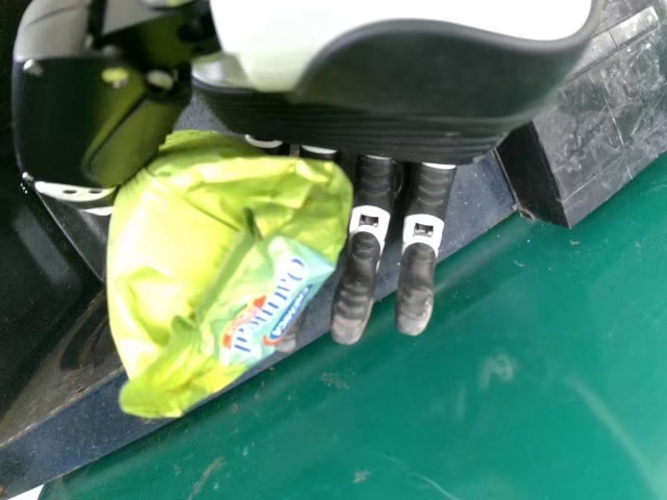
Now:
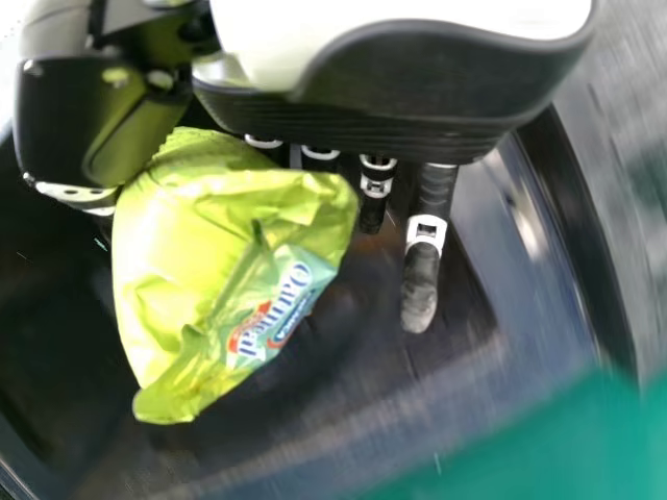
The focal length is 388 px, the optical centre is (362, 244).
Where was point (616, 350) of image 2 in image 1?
[539, 202]
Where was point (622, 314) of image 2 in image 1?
[537, 145]
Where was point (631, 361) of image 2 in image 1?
[557, 210]
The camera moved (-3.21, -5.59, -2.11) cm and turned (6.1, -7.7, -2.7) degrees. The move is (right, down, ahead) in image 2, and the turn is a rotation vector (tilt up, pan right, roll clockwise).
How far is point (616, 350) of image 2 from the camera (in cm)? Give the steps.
Match in image 1: (539, 202)
Lens distortion: too large to triangulate
Depth by eye ≈ 18.3 cm
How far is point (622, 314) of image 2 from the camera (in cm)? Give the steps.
Match in image 1: (537, 145)
Lens distortion: too large to triangulate
Depth by eye ≈ 16.4 cm
